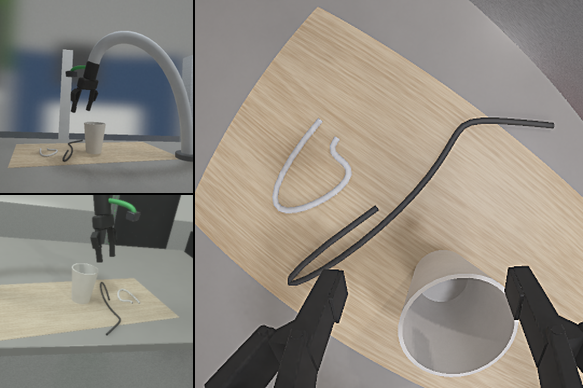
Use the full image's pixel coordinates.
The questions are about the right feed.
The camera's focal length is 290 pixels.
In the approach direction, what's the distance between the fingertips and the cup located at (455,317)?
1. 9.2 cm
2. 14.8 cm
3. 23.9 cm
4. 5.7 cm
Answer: 1
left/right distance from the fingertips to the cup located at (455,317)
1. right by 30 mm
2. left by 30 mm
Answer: 1
